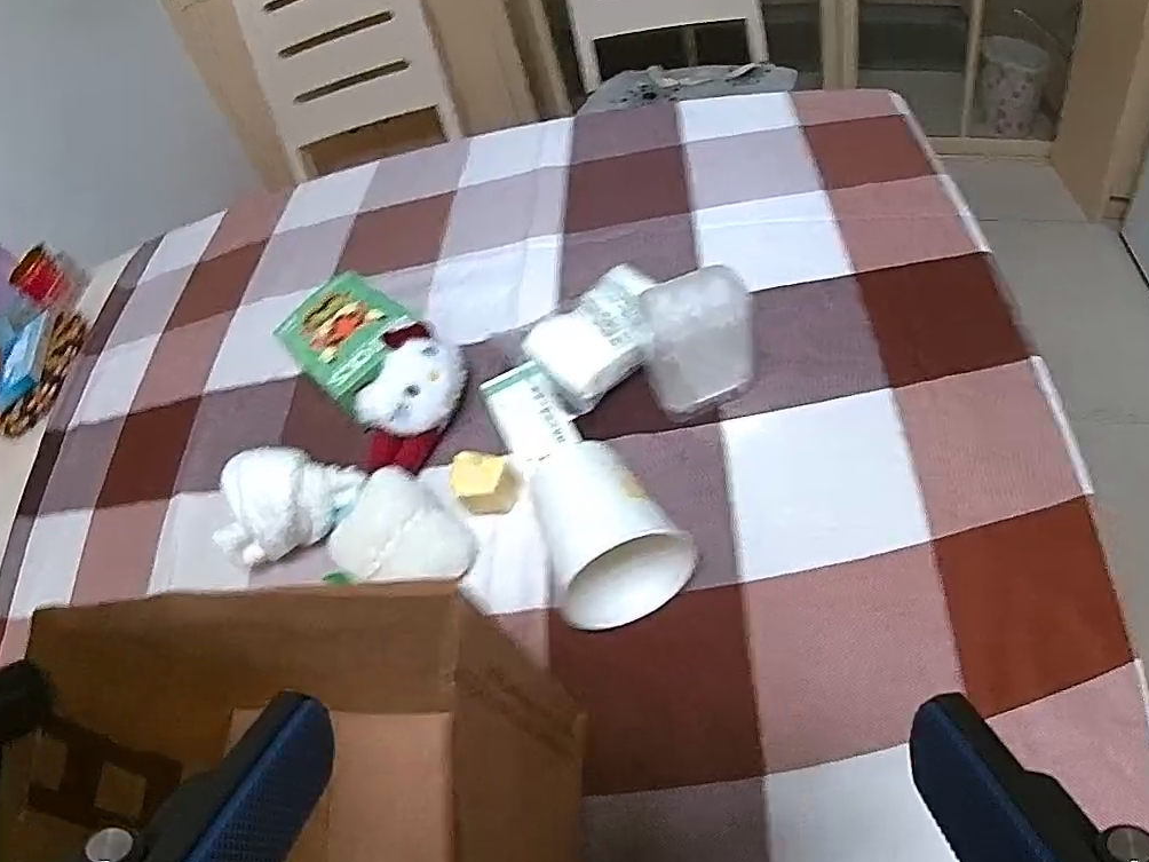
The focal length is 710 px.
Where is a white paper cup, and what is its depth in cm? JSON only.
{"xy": [571, 488], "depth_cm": 34.4}
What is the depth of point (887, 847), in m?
0.265
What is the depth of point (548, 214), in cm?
53.0
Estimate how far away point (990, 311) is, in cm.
38.9
